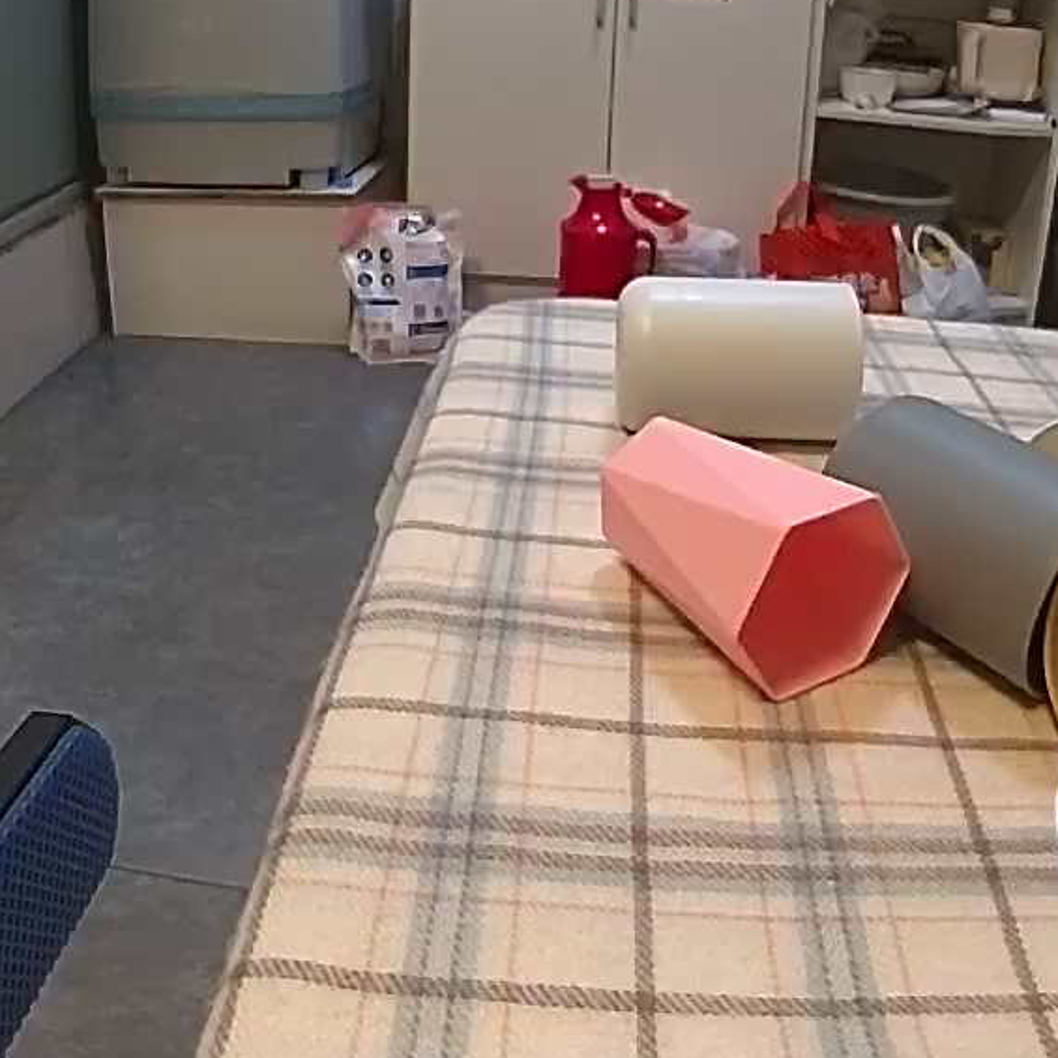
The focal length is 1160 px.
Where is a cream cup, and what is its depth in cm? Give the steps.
Location: (736, 356)
Edges: (616, 354), (863, 366)
Size in pixels = √((863 − 616)² + (366 − 354)²) = 247 px
Physical size ≈ 10.5 cm
Depth = focal length × physical size ÷ size in pixels = 1160 × 10.5 ÷ 247 = 49.3 cm
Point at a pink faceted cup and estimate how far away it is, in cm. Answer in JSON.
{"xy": [753, 551], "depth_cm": 32.6}
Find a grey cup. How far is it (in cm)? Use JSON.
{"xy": [972, 534], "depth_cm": 34.2}
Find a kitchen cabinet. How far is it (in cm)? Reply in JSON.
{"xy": [628, 111], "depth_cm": 193.8}
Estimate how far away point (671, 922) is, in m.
0.26
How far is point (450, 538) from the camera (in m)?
0.42
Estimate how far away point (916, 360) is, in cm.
61.6
